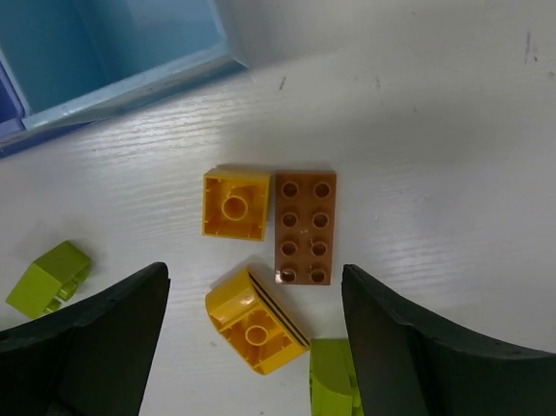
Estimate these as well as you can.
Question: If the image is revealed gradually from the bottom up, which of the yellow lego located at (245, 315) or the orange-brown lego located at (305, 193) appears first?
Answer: the yellow lego

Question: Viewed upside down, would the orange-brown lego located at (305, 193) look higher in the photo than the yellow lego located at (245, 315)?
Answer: no

